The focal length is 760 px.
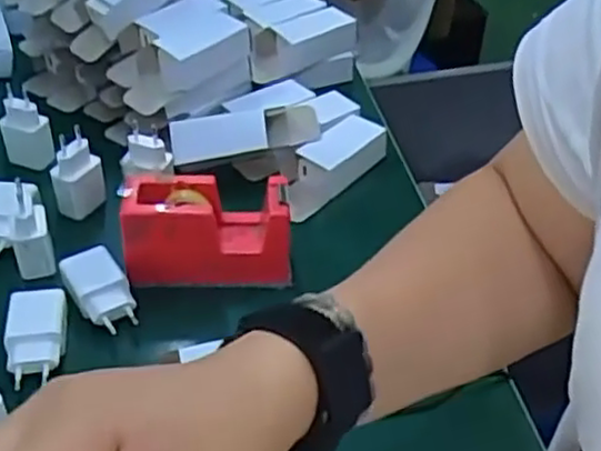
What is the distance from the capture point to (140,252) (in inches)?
23.41

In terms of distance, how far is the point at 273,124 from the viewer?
71.6cm

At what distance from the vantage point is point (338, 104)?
0.758 meters

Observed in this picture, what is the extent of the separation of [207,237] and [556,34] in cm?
34.9

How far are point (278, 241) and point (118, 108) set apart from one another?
0.897 ft

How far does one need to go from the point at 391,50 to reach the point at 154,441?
42.42 inches

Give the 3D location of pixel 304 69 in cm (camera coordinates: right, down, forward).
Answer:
(0.5, -16.5, 80.9)

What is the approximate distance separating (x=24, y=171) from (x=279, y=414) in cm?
55.7

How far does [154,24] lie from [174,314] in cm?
30.3

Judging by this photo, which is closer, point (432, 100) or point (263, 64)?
point (263, 64)

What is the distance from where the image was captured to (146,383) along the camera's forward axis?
22.8 cm

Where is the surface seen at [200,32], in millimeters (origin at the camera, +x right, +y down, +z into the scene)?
(-95, -183, 725)

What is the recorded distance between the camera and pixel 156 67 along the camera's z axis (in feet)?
2.348

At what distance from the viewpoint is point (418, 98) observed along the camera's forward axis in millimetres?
1066

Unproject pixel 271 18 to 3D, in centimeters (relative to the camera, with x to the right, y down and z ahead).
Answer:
(-3.1, -22.3, 82.5)

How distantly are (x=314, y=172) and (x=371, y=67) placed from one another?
54.9cm

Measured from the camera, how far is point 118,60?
76.2 cm

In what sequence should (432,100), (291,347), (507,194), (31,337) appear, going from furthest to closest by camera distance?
(432,100) > (31,337) > (507,194) > (291,347)

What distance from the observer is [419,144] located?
1.120 meters

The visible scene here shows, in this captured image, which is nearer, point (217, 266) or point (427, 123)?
point (217, 266)

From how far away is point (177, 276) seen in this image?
0.609 metres

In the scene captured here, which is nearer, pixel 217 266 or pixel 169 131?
pixel 217 266

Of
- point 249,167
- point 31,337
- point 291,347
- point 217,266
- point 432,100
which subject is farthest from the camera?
point 432,100
